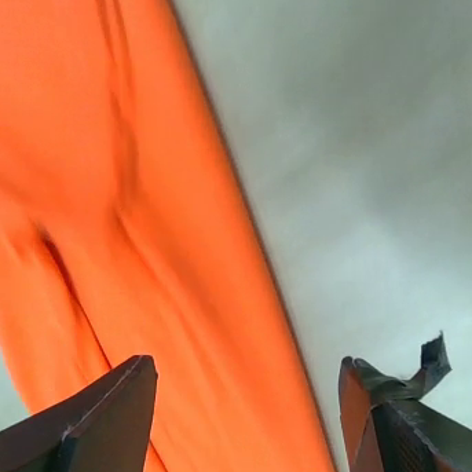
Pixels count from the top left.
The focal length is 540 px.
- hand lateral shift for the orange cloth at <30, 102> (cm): left 8.7
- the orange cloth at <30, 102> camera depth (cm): 21.3
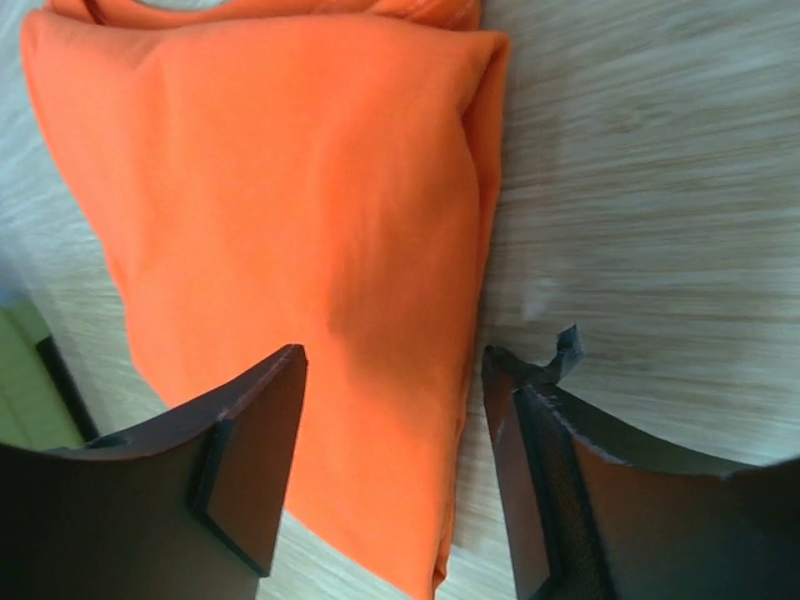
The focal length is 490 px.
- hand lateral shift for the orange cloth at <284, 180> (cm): left 3.2
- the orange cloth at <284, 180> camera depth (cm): 14.6
